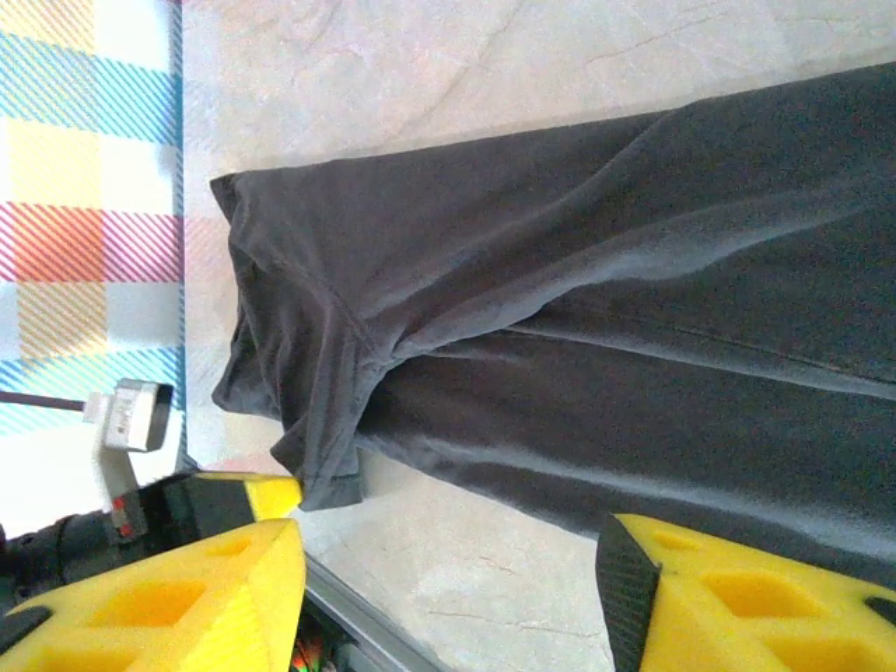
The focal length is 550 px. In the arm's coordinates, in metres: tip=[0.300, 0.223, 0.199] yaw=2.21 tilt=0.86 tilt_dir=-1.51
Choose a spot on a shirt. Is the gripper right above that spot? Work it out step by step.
Shirt: pixel (588, 322)
Where the gripper would land: (763, 409)
Offset right in the picture ≈ -0.077 m
Offset up in the picture ≈ 0.036 m
Picture right, in the arm's axes = (cos(yaw), sin(yaw)) = (cos(2.21), sin(2.21)) = (-0.597, 0.803)
Picture up, in the arm's axes = (-sin(yaw), cos(yaw)) = (-0.803, -0.597)
Move = offset right × picture right + offset up × picture up = -0.077 × (-0.597, 0.803) + 0.036 × (-0.803, -0.597) = (0.017, -0.083) m
Goal = tip + move = (0.300, 0.223) + (0.017, -0.083) = (0.317, 0.140) m
Distance to move = √(0.017² + (-0.083)²) = 0.085 m
Lined up (within 0.02 m)? 0.085 ≥ 0.02, so no
